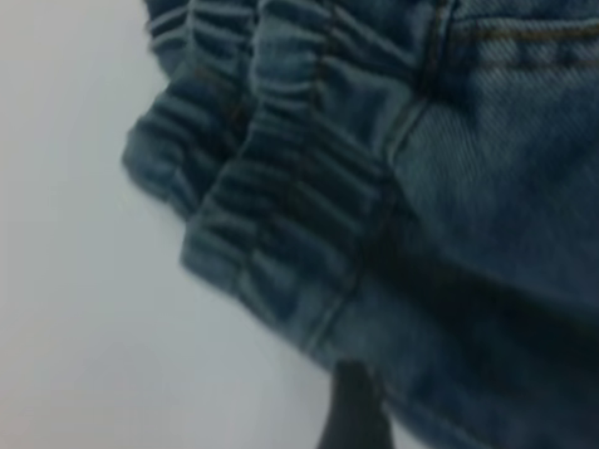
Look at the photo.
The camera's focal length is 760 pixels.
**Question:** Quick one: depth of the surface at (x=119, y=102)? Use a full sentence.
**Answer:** The estimated depth of the surface at (x=119, y=102) from the camera is 9.9 inches.

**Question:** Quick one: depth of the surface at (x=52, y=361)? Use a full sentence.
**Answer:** The estimated depth of the surface at (x=52, y=361) from the camera is 12.2 inches.

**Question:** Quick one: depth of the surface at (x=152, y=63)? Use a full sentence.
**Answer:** The estimated depth of the surface at (x=152, y=63) from the camera is 9.5 inches.

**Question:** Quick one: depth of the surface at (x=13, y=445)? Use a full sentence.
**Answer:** The estimated depth of the surface at (x=13, y=445) from the camera is 13.5 inches.

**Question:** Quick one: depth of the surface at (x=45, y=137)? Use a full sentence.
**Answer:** The estimated depth of the surface at (x=45, y=137) from the camera is 10.8 inches.

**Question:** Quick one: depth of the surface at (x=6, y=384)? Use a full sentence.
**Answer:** The estimated depth of the surface at (x=6, y=384) from the camera is 13.0 inches.

